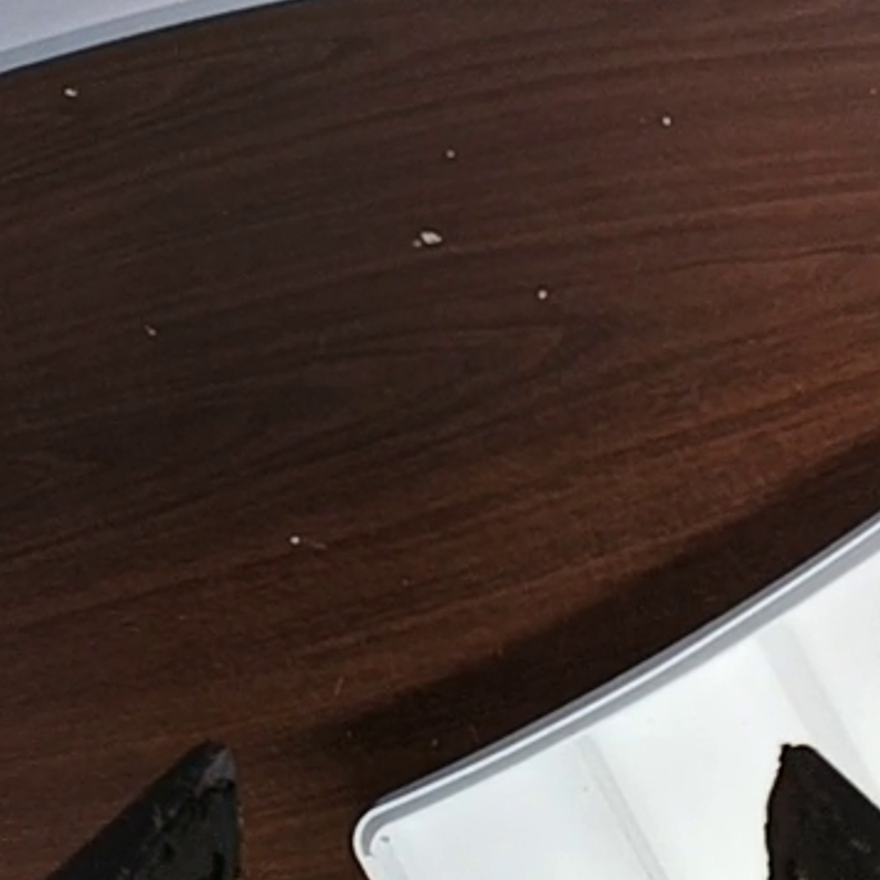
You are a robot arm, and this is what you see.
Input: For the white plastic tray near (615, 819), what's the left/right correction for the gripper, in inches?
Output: Measured left/right from the fingertips, the white plastic tray near (615, 819) sits 1.5 in right.
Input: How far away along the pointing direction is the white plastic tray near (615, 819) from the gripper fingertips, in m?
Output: Along where the gripper points, the separation between its tips and the white plastic tray near (615, 819) is 0.110 m.
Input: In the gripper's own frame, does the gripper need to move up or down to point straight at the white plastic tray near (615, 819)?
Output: For pointing at the white plastic tray near (615, 819), the required vertical shift in the gripper frame is down.
